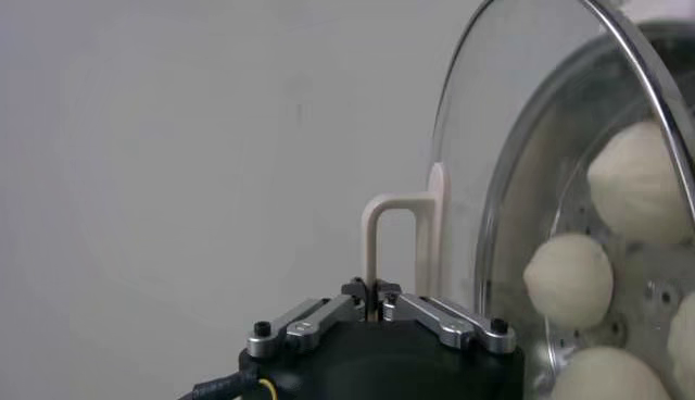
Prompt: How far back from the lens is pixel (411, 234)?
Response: It's 54.2 centimeters away.

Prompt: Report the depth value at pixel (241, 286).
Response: 55.2 centimeters or so.

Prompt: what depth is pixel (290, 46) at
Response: Its depth is about 52.7 centimeters.

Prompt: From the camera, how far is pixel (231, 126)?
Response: Roughly 53.6 centimeters.

